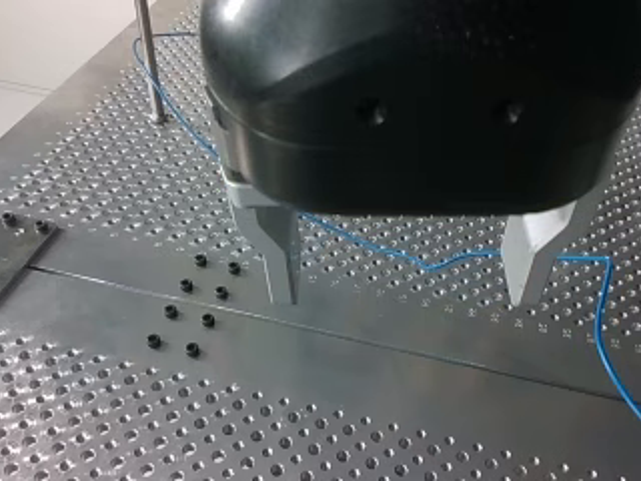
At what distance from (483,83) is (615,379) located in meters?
0.452

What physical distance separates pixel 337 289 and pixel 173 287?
0.136 m

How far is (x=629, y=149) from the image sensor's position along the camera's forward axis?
709mm

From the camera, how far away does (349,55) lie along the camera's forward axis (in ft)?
0.240

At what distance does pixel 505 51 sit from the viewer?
7.2 cm

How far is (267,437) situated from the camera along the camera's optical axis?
41.5 cm

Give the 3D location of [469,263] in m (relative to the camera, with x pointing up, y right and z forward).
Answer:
(-0.021, 0.137, 0.551)

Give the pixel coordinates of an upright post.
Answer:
[149, 61]

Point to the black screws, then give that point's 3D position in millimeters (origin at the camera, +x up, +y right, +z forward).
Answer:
(207, 321), at (-64, -89, 484)

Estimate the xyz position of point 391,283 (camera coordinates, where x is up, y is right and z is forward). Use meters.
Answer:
(-0.038, 0.062, 0.527)

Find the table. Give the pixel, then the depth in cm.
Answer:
[109,399], 43.1 cm

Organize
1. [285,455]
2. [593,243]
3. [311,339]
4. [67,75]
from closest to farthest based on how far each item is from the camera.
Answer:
[285,455] < [311,339] < [593,243] < [67,75]

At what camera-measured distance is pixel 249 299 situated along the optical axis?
504 millimetres

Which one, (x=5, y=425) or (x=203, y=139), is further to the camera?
(x=203, y=139)

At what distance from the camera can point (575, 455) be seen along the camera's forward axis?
0.415 metres

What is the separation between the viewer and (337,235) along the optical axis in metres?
0.569

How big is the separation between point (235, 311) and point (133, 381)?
3.71 inches

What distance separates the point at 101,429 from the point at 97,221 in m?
0.213

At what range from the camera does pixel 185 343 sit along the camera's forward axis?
18.45 inches

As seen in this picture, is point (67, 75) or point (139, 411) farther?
point (67, 75)
